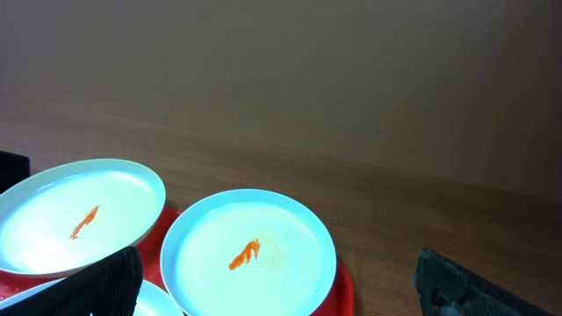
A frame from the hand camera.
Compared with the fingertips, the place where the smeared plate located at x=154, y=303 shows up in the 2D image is lower.
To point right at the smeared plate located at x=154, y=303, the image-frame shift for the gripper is down.
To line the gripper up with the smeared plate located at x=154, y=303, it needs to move 4 inches to the left.
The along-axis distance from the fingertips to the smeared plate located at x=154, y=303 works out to 4 inches.
